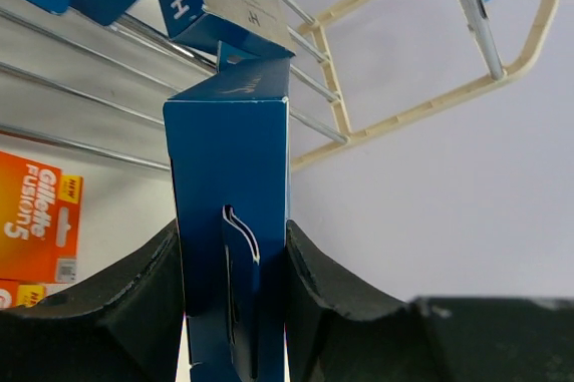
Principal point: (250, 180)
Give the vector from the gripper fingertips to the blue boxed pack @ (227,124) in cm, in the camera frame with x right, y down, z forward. [-0.1, -3.2, -4.4]
